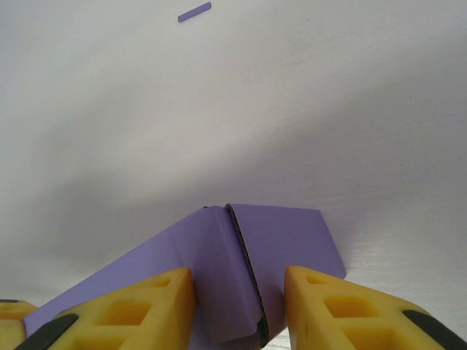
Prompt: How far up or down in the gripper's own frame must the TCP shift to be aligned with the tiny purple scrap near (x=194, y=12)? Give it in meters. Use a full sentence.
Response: The gripper's vertical error to the tiny purple scrap near (x=194, y=12), expressed in its own frame, is 0.092 meters up.

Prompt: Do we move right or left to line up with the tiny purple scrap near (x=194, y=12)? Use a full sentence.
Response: The tiny purple scrap near (x=194, y=12) lies to the gripper's left.

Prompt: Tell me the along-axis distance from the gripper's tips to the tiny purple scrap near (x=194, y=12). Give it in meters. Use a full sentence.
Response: Counting only the direction the gripper points, the tiny purple scrap near (x=194, y=12) is ahead of the jaw tips by 0.209 meters.

